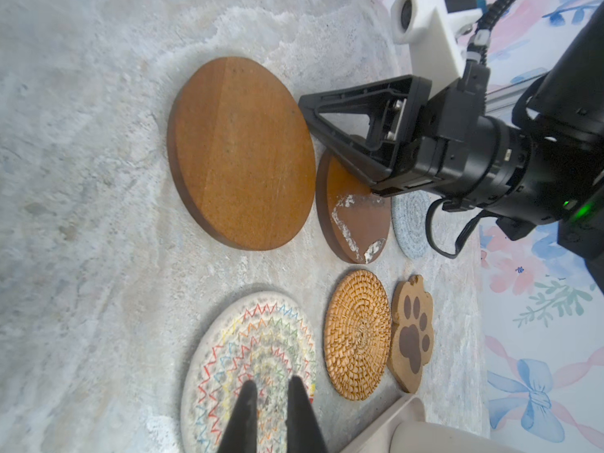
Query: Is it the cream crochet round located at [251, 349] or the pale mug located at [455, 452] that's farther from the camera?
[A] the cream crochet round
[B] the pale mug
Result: B
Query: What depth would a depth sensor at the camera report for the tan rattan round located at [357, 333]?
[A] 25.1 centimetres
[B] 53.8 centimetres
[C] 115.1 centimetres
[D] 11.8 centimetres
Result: A
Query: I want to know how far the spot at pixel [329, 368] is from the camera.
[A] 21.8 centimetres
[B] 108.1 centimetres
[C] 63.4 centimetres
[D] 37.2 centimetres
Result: A
